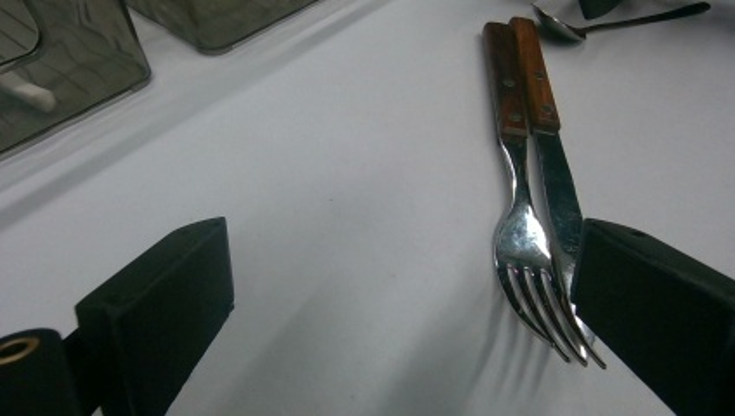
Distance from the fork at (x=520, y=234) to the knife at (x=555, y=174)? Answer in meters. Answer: 0.038 m
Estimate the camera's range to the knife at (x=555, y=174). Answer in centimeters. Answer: 16.5 cm
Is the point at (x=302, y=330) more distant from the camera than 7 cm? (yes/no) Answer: Yes
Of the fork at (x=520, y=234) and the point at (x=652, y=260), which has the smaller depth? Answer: The point at (x=652, y=260)
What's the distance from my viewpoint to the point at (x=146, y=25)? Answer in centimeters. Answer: 20.5 cm
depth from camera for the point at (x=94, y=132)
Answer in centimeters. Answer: 15.9 cm
